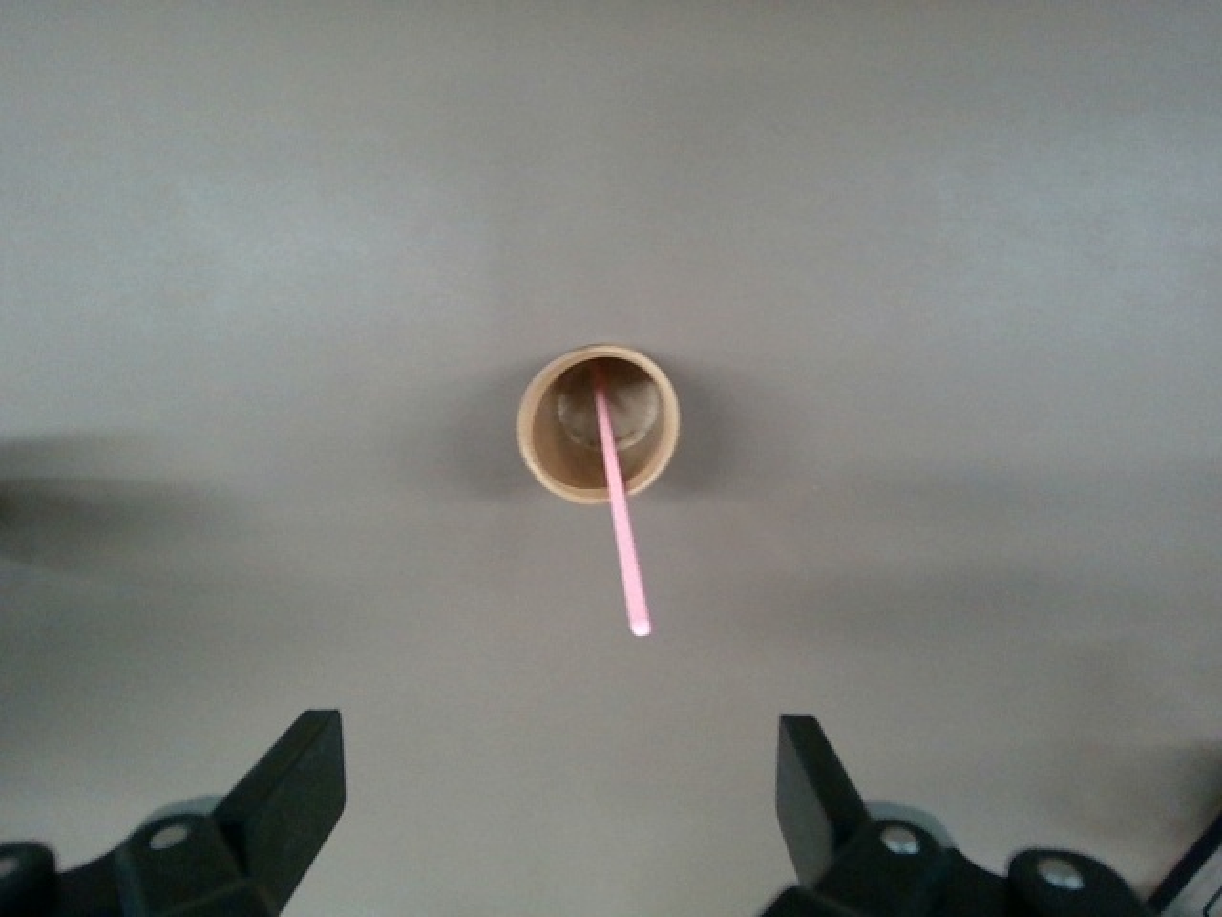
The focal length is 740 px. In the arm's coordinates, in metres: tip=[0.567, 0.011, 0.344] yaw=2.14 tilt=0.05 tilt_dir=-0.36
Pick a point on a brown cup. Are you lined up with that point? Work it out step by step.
Brown cup: pixel (566, 472)
Where the gripper would land: (613, 476)
Offset right in the image ≈ -0.022 m
Offset up in the image ≈ 0.019 m
Image right, in the arm's axes = (cos(yaw), sin(yaw)) = (cos(2.14), sin(2.14)) = (-0.539, 0.842)
Image up, in the arm's axes = (-sin(yaw), cos(yaw)) = (-0.842, -0.539)
Move = offset right * image right + offset up * image up = -0.022 * (-0.539, 0.842) + 0.019 * (-0.842, -0.539) = (-0.004, -0.029) m
Goal = tip + move = (0.567, 0.011) + (-0.004, -0.029) = (0.563, -0.018) m
Length of the move = sqrt((-0.004)^2 + (-0.029)^2) = 0.029 m
Lined up (within 0.02 m)? 0.029 >= 0.02, so no
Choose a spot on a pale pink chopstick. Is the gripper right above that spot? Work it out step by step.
Pale pink chopstick: pixel (631, 568)
Where the gripper would land: (613, 476)
Offset right in the image ≈ 0.013 m
Offset up in the image ≈ -0.009 m
Image right, in the arm's axes = (cos(yaw), sin(yaw)) = (cos(2.14), sin(2.14)) = (-0.539, 0.842)
Image up, in the arm's axes = (-sin(yaw), cos(yaw)) = (-0.842, -0.539)
Move = offset right * image right + offset up * image up = 0.013 * (-0.539, 0.842) + (-0.009) * (-0.842, -0.539) = (0.001, 0.016) m
Goal = tip + move = (0.567, 0.011) + (0.001, 0.016) = (0.568, 0.027) m
Length of the move = sqrt(0.001^2 + 0.016^2) = 0.016 m
Lined up (within 0.02 m)? 0.016 < 0.02, so yes
